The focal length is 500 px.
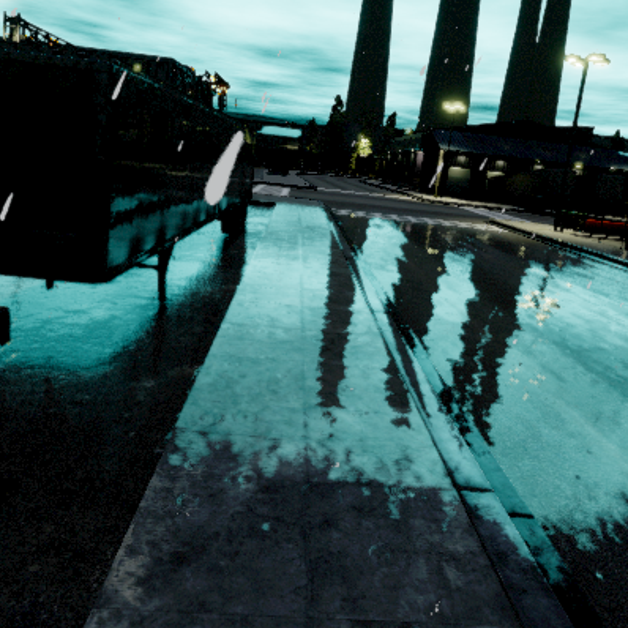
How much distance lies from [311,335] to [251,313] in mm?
1279

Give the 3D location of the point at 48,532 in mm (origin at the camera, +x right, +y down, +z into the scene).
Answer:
(-2065, 1669, 4245)

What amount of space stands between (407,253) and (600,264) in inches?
340

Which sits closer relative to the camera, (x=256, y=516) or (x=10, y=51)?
(x=256, y=516)

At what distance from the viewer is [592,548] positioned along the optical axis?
437 centimetres

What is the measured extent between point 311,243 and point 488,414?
10261 mm

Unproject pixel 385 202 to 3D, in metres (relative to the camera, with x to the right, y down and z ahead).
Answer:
(6.13, -9.53, 41.72)

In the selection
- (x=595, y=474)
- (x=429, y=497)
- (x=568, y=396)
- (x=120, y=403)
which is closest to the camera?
(x=429, y=497)

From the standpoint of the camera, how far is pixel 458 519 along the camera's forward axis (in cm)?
412

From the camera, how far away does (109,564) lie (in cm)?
402

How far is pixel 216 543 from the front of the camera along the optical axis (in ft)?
12.0

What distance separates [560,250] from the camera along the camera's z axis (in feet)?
76.2

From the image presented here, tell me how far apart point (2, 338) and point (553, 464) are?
5392 millimetres

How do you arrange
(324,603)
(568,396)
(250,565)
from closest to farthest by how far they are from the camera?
(324,603) → (250,565) → (568,396)

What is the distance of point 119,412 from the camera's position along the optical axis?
237 inches

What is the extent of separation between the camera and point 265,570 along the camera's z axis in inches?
137

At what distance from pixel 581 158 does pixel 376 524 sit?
213 feet

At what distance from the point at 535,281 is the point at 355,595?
13698mm

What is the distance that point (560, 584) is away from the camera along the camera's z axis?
3.87 meters

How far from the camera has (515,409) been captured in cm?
667

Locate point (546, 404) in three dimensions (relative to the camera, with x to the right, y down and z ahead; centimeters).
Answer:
(313, 118, 690)

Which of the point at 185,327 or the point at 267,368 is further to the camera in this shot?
the point at 185,327

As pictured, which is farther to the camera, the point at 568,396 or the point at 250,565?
the point at 568,396
